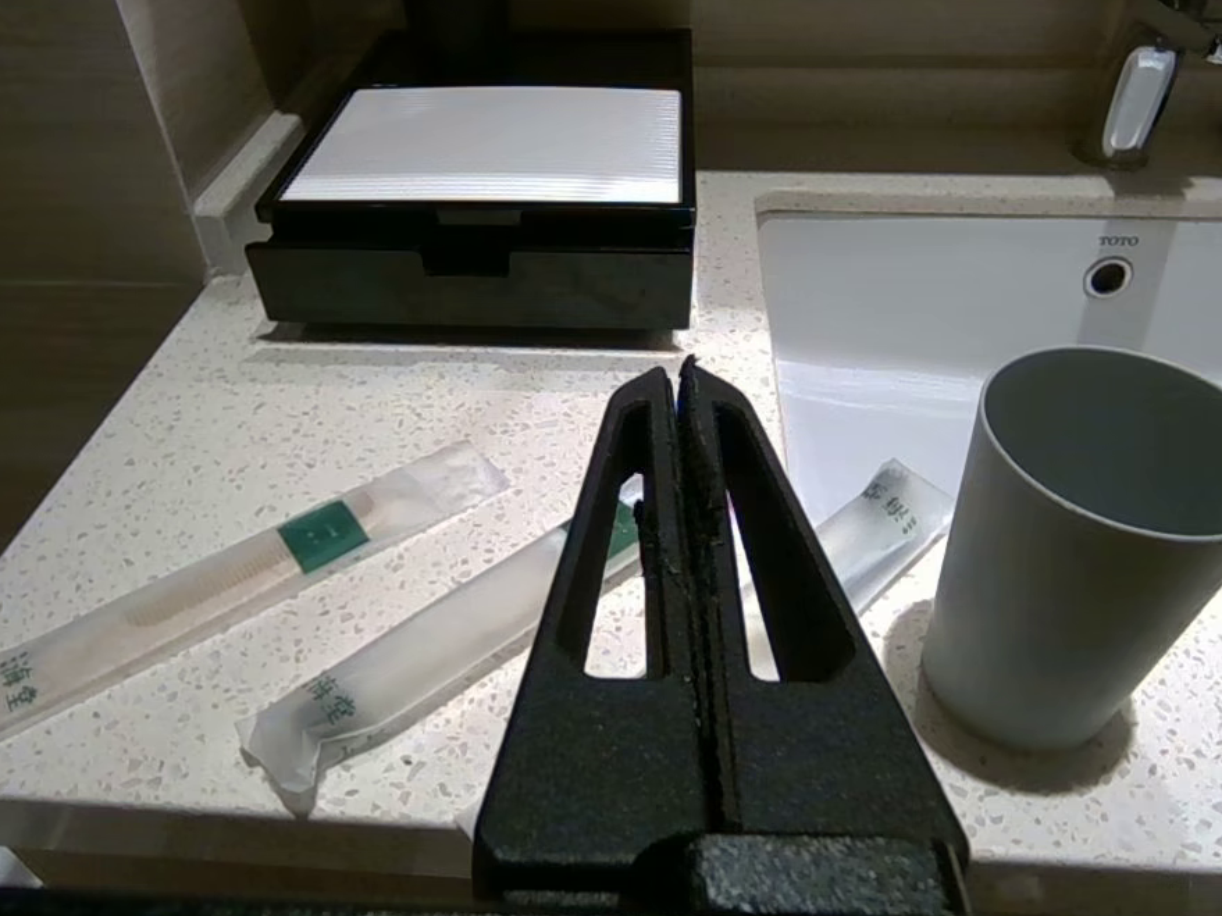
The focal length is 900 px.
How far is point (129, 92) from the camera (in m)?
0.448
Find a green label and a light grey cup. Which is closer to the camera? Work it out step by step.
Green label: at (326, 533), depth ≈ 35.8 cm
Light grey cup: at (1129, 470), depth ≈ 26.5 cm
Comparison: 26.5 < 35.8
Closer: light grey cup
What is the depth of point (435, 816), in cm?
27.4
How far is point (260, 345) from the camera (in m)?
0.461
